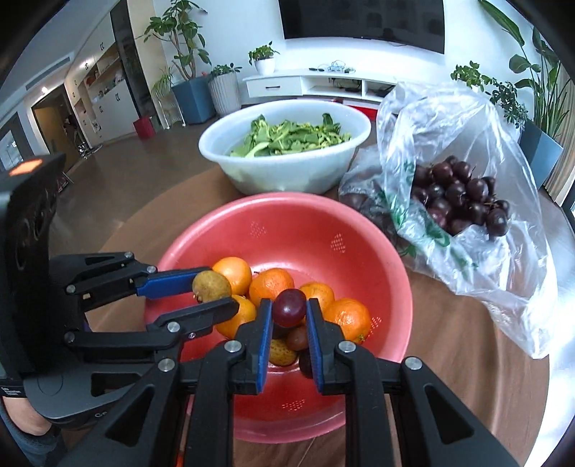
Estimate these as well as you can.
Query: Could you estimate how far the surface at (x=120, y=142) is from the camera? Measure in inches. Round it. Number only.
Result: 100
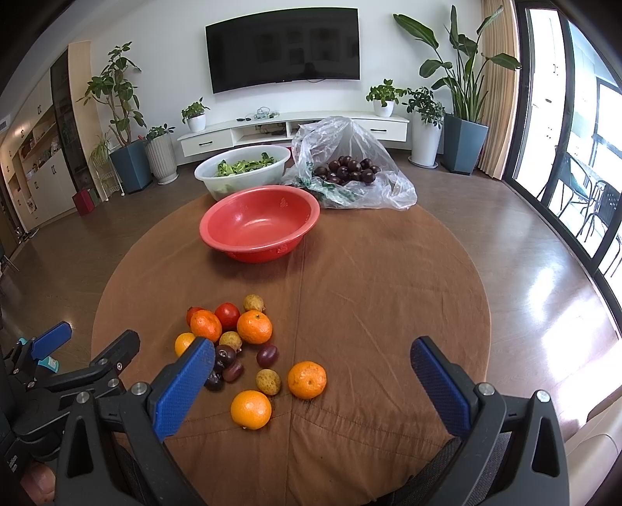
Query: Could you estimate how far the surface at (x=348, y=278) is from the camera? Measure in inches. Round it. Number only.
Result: 13
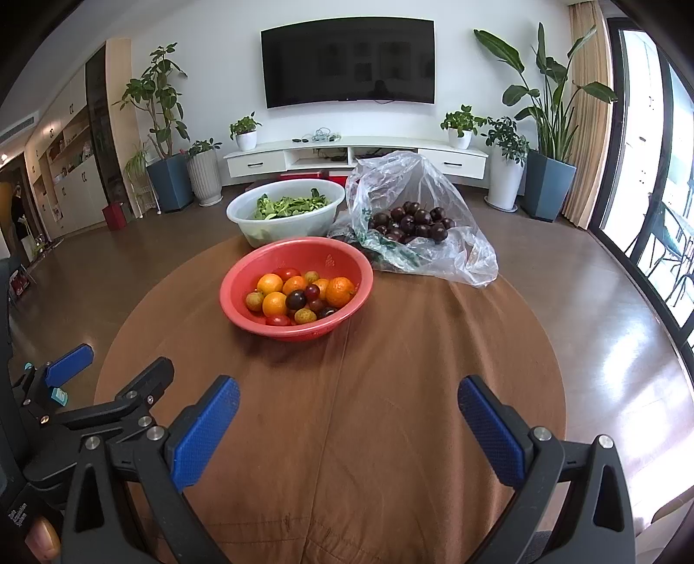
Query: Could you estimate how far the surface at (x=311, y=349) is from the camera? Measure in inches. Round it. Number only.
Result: 12
